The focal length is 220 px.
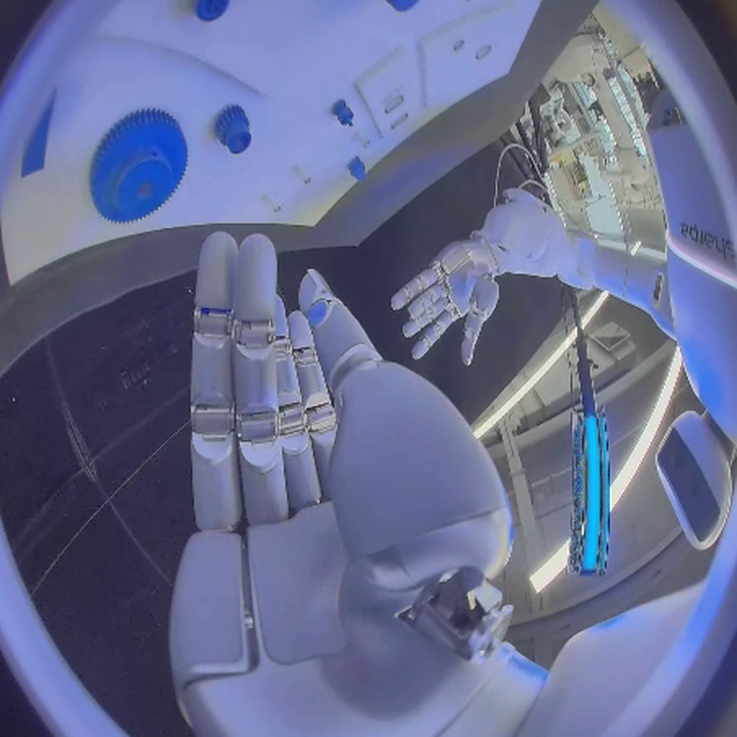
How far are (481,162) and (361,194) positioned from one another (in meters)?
0.551

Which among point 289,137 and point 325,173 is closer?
point 289,137

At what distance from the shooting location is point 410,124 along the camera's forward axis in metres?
0.226

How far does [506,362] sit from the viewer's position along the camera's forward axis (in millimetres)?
1250

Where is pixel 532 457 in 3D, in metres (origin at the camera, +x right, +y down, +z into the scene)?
(2.282, 0.986, 2.483)

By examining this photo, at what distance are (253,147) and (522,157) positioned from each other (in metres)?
0.898

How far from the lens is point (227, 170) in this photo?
12.6cm

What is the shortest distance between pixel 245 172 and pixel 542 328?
67.50 inches

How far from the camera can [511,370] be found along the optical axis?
1.279 metres

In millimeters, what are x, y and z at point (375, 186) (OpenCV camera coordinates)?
(17, -296, 390)

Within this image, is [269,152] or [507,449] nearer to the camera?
[269,152]

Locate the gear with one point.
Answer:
(137, 163)

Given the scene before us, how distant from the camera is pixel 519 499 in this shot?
2.013 metres

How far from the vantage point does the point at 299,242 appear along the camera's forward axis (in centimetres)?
38.8

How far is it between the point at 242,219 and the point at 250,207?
0.052ft

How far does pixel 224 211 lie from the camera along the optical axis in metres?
0.163

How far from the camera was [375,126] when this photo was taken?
19.7 cm

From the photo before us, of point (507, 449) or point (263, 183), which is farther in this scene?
point (507, 449)
